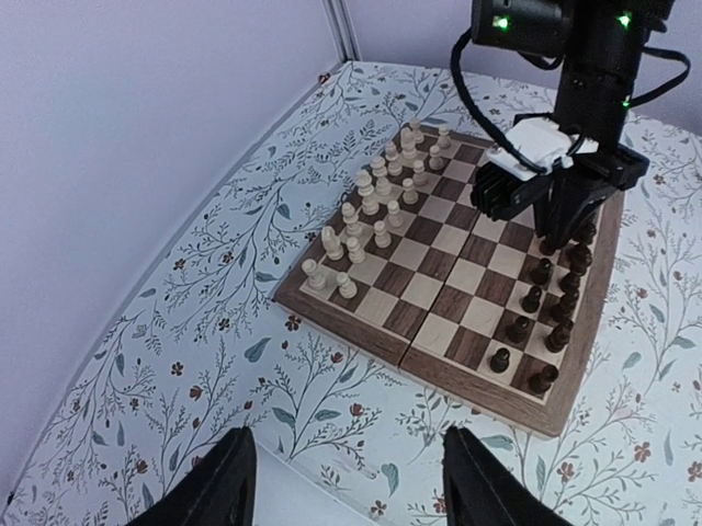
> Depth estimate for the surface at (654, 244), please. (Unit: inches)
12.2 in.
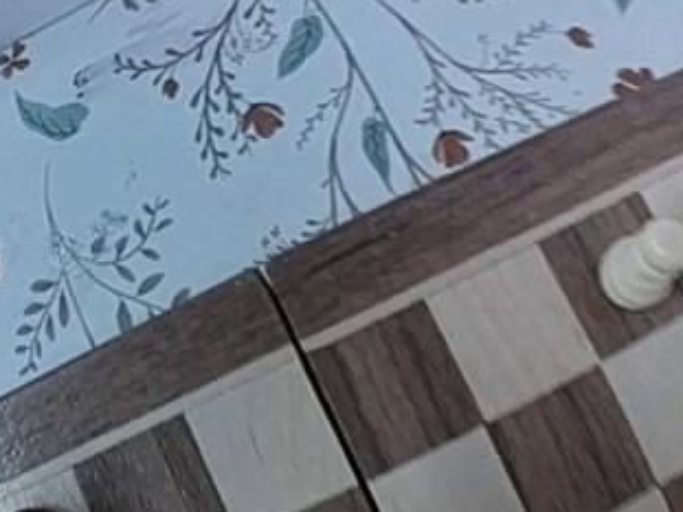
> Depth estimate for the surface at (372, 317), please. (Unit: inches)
6.5 in.
